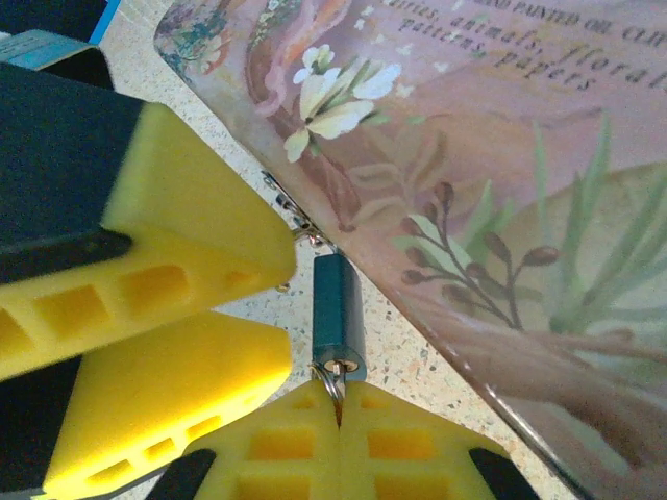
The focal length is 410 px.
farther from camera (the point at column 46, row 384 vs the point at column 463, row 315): the point at column 46, row 384
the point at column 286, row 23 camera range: 12.0 cm
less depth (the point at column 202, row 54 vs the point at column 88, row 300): the point at column 88, row 300
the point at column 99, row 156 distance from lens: 6.1 cm
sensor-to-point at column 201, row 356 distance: 11.1 cm
